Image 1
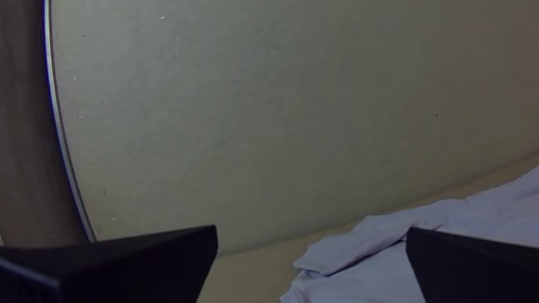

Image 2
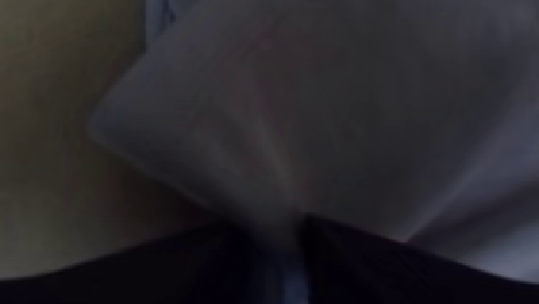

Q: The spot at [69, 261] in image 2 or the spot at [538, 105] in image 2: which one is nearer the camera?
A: spot at [69, 261] in image 2
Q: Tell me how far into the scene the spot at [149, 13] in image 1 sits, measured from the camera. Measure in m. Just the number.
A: 0.537
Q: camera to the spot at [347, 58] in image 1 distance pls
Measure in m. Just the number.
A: 0.550
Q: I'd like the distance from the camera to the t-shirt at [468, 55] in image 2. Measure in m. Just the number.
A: 0.141
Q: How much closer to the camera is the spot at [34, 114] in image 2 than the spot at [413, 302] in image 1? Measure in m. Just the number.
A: 0.144
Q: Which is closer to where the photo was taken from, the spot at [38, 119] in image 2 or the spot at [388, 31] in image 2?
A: spot at [38, 119] in image 2
